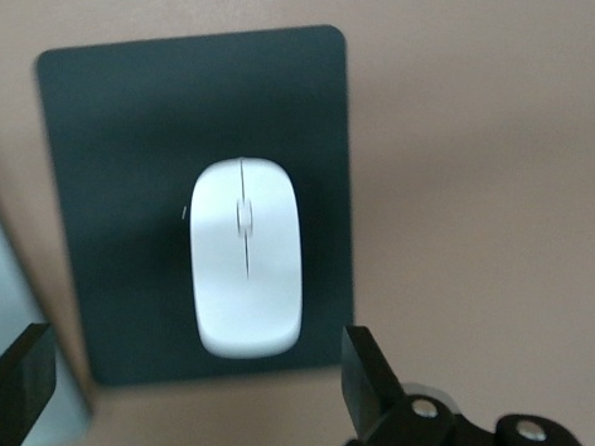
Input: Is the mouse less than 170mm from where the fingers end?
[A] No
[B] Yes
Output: [B] Yes
